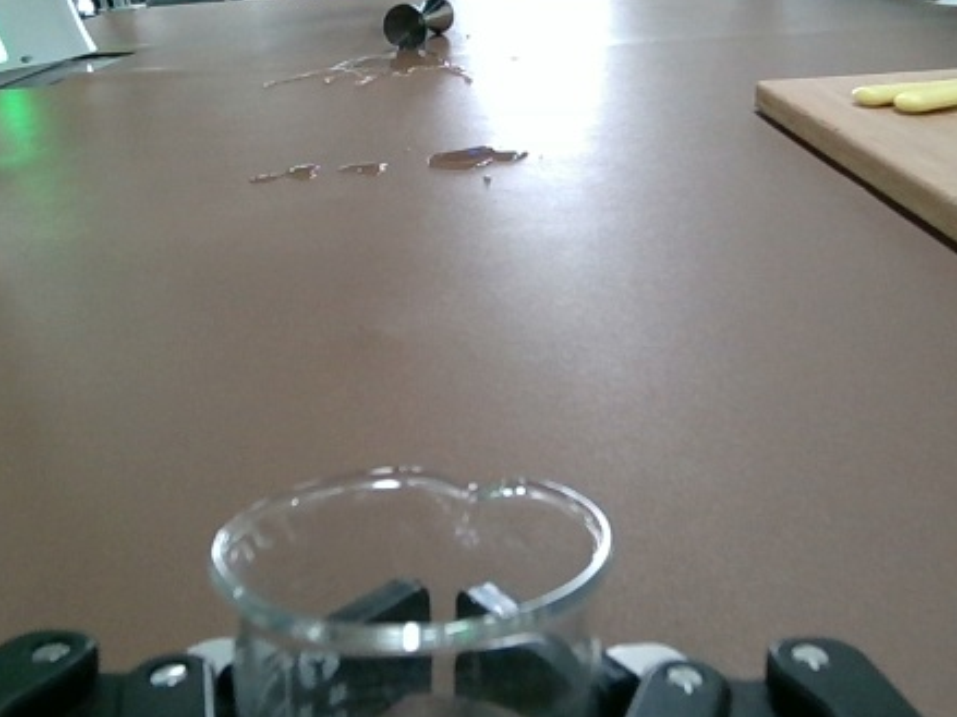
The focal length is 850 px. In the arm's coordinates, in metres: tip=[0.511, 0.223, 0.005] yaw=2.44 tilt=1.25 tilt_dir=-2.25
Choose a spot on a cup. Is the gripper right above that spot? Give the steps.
Cup: pixel (410, 585)
Where the gripper would land: (454, 606)
Gap right in the picture ~ -0.005 m
Gap up in the picture ~ -0.013 m (measured in the arm's xy plane; from this camera angle, the point appears above the landing spot)
Picture right, in the arm's axes = (cos(yaw), sin(yaw)) = (cos(2.44), sin(2.44)) = (-0.764, 0.645)
Picture up, in the arm's axes = (-sin(yaw), cos(yaw)) = (-0.645, -0.764)
Move = gap right * picture right + gap up * picture up = -0.005 * (-0.764, 0.645) + (-0.013) * (-0.645, -0.764) = (0.012, 0.007) m
Goal = tip + move = (0.511, 0.223) + (0.012, 0.007) = (0.523, 0.230) m
Length of the move = sqrt(0.012**2 + 0.007**2) = 0.014 m
Lined up (within 0.02 m)? 0.014 < 0.02, so yes
